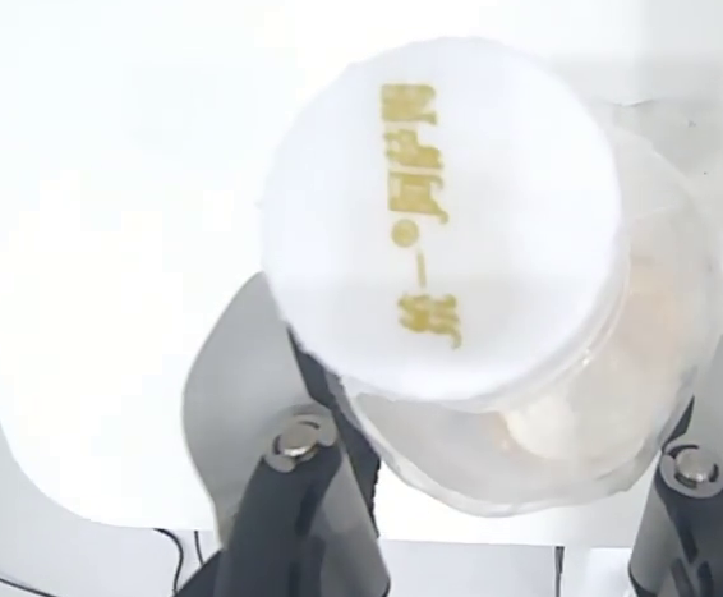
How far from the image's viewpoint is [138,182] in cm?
27.6

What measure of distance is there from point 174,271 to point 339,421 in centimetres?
20.1

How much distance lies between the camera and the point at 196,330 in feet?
0.97

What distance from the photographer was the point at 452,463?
9.8cm

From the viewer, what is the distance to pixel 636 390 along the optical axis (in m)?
0.09

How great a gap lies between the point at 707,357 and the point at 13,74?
28.1 cm

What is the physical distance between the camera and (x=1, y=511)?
49.61 inches

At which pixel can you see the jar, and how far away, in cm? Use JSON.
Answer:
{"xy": [440, 211], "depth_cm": 6.4}

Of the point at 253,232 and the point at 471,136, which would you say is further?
the point at 253,232

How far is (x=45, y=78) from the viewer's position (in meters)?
0.27

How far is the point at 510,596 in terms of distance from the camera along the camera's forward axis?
1080mm

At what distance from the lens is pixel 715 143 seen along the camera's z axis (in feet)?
0.69

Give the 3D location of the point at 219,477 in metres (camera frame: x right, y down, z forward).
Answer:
(-0.022, 0.028, 0.100)

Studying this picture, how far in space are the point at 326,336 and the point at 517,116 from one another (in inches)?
1.21

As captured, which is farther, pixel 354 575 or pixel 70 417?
pixel 70 417

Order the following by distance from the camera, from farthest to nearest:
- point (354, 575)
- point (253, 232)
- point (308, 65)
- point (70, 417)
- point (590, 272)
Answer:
point (70, 417) > point (253, 232) > point (308, 65) > point (354, 575) > point (590, 272)

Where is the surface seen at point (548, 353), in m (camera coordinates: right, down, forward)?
(0.019, 0.006, 0.060)

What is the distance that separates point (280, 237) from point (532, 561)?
1.13 m
